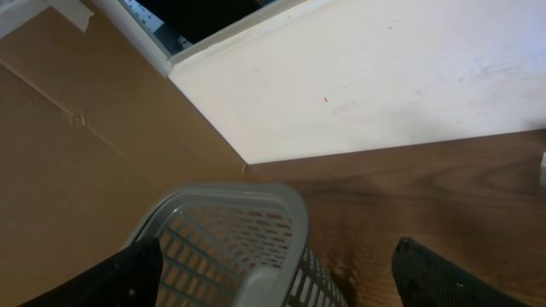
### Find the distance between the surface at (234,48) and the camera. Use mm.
564 millimeters

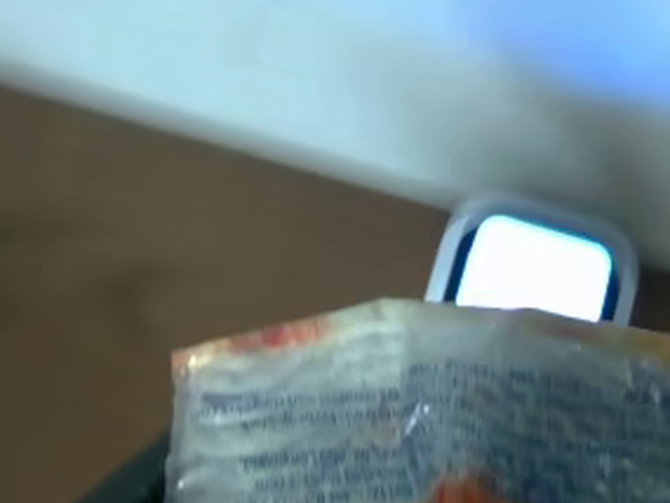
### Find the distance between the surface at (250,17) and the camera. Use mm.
363 millimeters

